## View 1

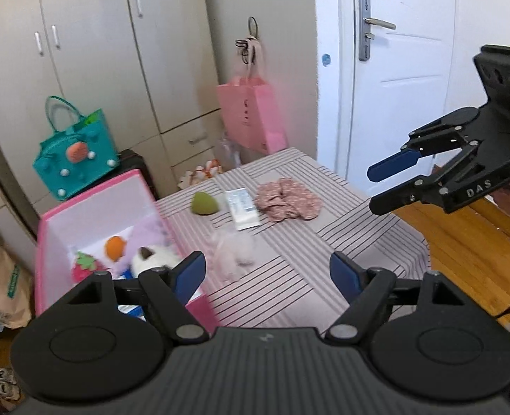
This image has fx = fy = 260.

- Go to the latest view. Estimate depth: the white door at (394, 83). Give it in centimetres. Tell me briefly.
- 80.3cm from the camera.
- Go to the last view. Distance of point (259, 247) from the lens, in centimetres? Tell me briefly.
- Around 41.3cm.
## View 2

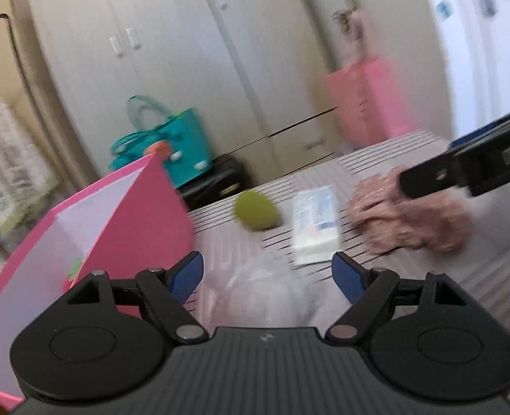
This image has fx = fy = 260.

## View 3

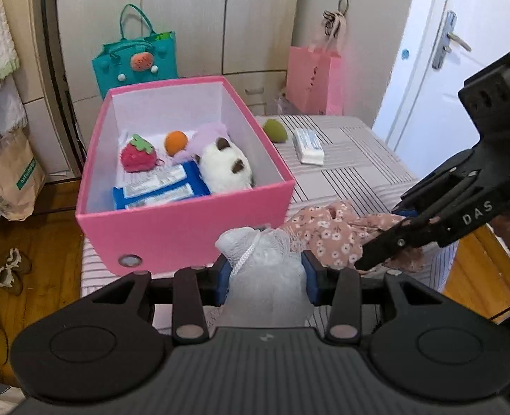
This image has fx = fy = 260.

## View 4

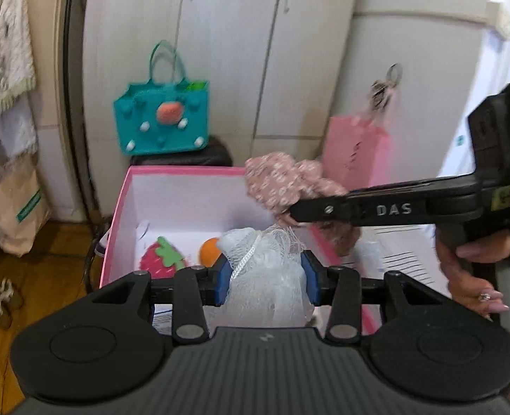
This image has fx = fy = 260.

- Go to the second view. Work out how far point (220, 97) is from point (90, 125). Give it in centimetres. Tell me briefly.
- Looks like 54.4cm.
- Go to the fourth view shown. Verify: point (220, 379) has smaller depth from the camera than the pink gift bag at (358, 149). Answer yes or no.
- yes
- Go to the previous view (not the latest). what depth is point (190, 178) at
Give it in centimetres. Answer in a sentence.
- The depth is 33.9cm.
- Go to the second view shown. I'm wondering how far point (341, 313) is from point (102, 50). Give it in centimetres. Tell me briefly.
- Best guess: 108.9cm.
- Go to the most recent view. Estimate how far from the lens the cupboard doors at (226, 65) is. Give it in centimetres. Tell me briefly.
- Somewhere near 86.7cm.
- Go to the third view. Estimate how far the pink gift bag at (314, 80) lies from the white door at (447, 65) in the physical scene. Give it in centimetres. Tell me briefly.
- roughly 51.9cm
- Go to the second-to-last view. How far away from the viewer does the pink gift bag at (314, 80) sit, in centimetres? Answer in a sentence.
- Its depth is about 89.6cm.
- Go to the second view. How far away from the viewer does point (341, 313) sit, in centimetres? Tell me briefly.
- 16.5cm, roughly.
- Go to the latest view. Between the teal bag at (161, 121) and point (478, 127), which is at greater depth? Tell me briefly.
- The teal bag at (161, 121), I'd say.
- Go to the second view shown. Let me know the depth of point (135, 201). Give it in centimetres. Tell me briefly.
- Close to 20.4cm.
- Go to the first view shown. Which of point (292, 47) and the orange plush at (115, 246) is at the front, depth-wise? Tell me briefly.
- Closer: the orange plush at (115, 246)
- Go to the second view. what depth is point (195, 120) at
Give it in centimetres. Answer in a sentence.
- I'd say 89.3cm.
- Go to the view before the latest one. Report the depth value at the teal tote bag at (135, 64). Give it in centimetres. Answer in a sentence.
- I'd say 71.1cm.
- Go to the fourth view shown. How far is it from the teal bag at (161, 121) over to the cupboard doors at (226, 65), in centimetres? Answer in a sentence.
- My estimate is 35.4cm.
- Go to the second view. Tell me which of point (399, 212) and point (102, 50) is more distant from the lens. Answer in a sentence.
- Point (102, 50) is further.
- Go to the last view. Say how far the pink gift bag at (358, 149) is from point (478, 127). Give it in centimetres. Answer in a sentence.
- It comes to 75.0cm.
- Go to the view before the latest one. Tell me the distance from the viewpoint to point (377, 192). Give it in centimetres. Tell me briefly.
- Roughly 41.4cm from the viewpoint.
